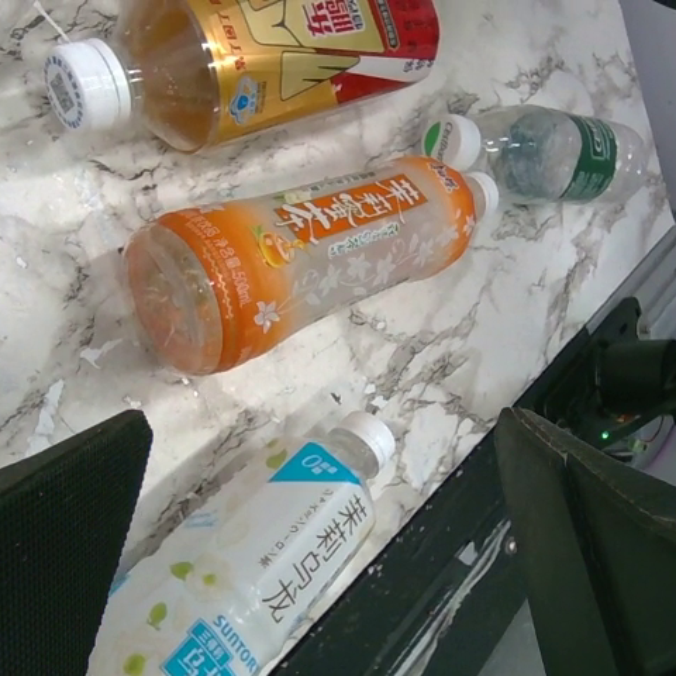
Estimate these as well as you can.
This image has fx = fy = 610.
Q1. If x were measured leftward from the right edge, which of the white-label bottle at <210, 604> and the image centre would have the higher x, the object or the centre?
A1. the object

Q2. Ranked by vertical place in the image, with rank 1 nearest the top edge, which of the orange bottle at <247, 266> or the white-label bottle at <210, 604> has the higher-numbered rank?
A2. the white-label bottle

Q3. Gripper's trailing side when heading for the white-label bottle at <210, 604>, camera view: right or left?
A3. right

